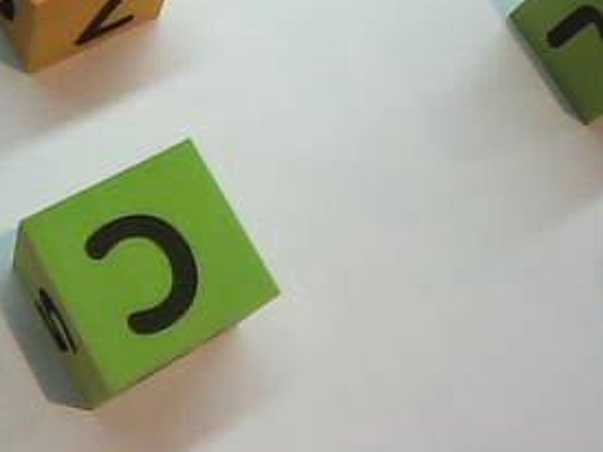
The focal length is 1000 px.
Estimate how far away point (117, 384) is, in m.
0.25
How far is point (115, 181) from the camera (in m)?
0.27
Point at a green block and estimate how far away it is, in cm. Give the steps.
Location: (137, 267)
Opposite edges: (90, 188), (186, 351)
Apparent size = sqrt((186 - 90)**2 + (351 - 188)**2) = 189 px
Real size ~ 4.9 cm
Depth = focal length * real size / apparent size = 1000 * 4.9 / 189 = 25.9 cm
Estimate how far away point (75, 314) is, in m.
0.25
